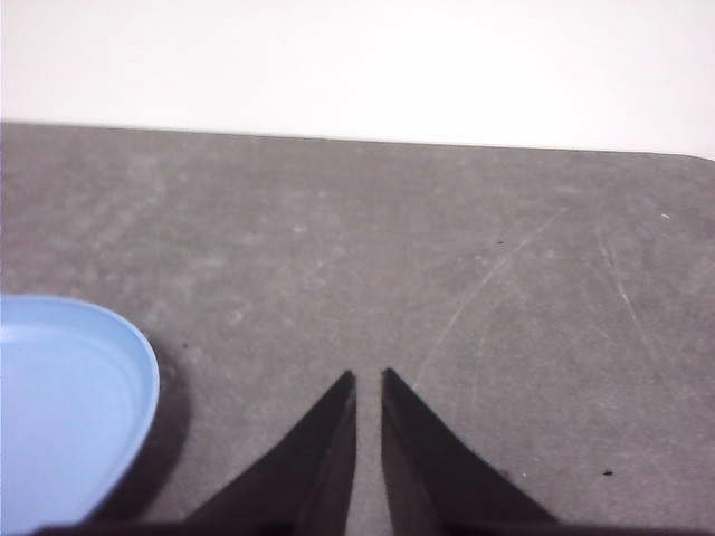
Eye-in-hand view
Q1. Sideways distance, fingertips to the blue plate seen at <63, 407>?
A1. Left: 16.5 cm.

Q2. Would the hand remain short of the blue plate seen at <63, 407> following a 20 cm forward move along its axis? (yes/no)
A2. No.

